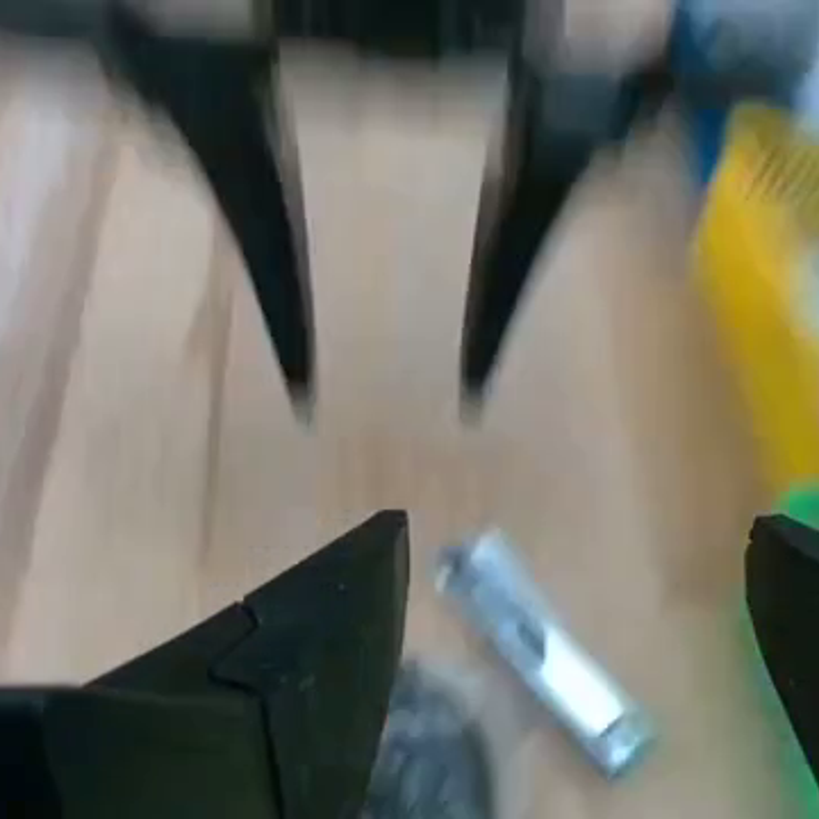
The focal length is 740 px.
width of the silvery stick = 21 millimetres
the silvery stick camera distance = 216 millimetres
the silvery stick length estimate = 80 millimetres
